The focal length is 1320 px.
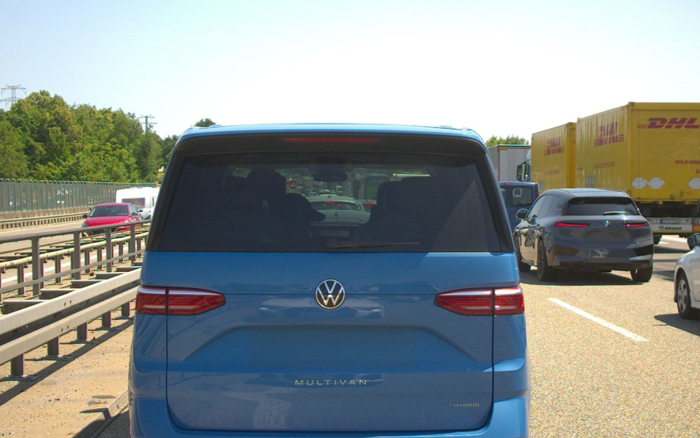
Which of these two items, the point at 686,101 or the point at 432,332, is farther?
the point at 686,101

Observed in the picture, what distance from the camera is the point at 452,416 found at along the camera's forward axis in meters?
5.64

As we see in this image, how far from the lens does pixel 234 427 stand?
18.6 feet

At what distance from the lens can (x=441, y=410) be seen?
18.5 ft

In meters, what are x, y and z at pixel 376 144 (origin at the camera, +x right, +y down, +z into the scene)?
(0.12, -0.32, 5.70)

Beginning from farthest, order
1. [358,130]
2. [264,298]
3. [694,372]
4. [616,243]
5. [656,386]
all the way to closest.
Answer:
1. [616,243]
2. [694,372]
3. [656,386]
4. [358,130]
5. [264,298]

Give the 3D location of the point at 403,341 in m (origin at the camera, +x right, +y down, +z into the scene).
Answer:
(0.23, 0.52, 5.63)

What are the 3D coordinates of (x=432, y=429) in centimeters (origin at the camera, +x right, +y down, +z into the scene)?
(35, 90, 567)

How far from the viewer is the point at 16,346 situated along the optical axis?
8566 millimetres

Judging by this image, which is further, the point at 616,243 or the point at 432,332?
the point at 616,243

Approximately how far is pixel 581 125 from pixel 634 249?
2210cm

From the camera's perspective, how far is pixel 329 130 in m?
6.06

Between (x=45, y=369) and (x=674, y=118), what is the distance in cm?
2741

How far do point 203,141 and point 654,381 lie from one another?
21.3ft

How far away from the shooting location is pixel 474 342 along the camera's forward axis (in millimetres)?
5660

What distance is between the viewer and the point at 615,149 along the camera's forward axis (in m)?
38.7

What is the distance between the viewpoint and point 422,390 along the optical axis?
5.64 meters

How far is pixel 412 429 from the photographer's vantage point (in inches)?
222

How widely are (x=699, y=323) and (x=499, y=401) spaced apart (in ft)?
36.8

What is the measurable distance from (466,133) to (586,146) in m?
39.2

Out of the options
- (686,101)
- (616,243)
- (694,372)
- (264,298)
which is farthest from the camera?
(686,101)

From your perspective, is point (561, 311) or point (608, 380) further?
point (561, 311)

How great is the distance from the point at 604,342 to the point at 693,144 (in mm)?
22658
